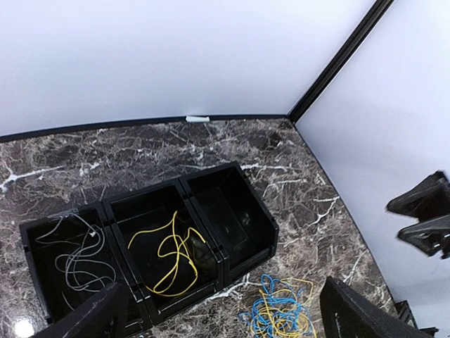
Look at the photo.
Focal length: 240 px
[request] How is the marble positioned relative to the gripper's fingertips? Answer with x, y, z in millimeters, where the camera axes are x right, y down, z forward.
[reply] (-295, -46, 262)
